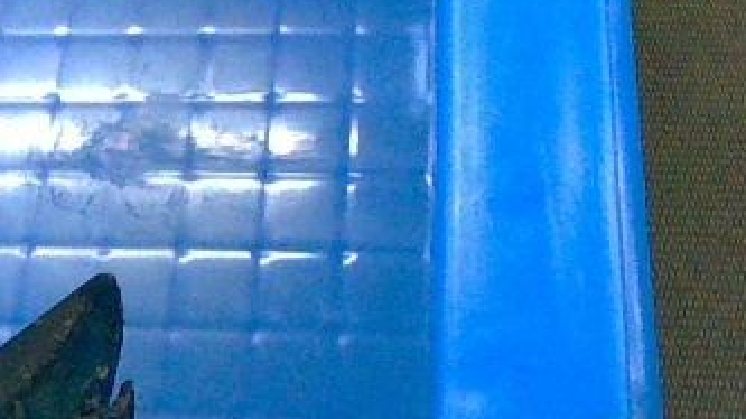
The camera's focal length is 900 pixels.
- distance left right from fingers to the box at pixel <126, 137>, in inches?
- That's 3.6 inches left.
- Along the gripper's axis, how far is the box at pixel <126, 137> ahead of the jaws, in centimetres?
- Roughly 13.4 centimetres ahead of the tips.
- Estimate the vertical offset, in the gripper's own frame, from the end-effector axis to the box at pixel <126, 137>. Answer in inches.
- It's 2.6 inches down in the gripper's frame.
